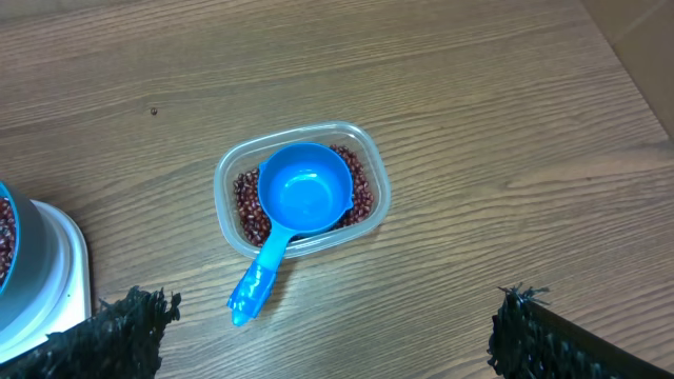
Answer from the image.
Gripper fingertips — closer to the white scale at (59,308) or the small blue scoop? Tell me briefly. The closer one is the small blue scoop.
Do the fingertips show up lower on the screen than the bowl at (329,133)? Yes.
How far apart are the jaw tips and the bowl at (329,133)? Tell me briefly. I'd put it at 26.5 centimeters.
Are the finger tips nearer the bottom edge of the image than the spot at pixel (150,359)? No.
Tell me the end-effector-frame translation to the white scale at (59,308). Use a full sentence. It's 25.4 centimeters left, 16.0 centimeters down and 16.3 centimeters forward in the gripper's frame.
